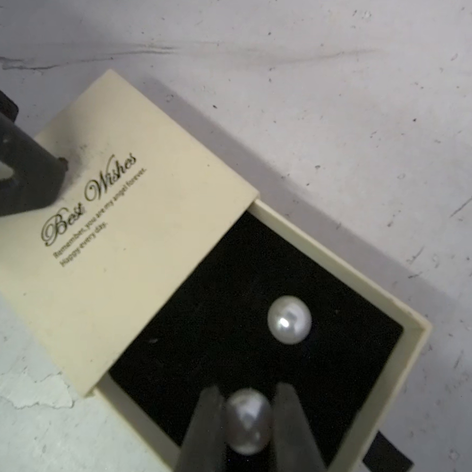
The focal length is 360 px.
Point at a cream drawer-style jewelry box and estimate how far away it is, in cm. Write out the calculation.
Position in the image: (141, 275)
Endpoints: (56, 201), (367, 447)
Apparent size = √((367 - 56)² + (447 - 201)²) = 397 px
Physical size ≈ 13.5 cm
Depth = focal length × physical size / apparent size = 360 × 13.5 / 397 = 12.2 cm
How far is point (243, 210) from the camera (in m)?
0.131
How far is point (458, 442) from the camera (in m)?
0.125
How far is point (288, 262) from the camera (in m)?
0.136
